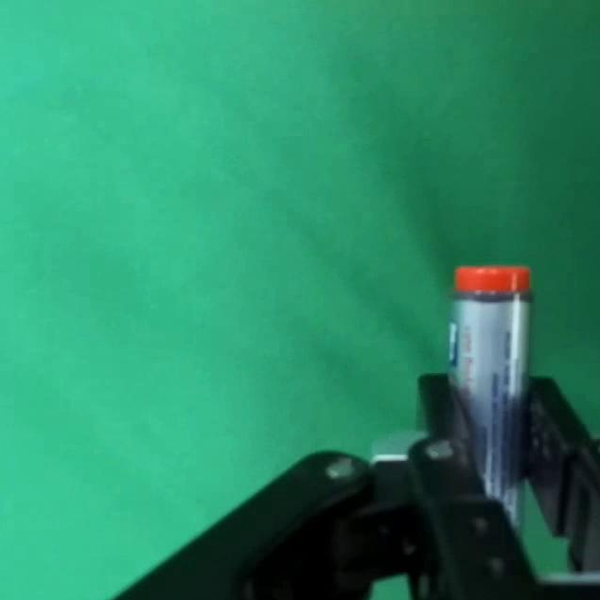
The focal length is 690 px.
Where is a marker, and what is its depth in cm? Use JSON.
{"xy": [490, 310], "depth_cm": 15.6}
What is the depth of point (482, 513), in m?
0.101
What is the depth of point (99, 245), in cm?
19.2
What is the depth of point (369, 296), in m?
0.193
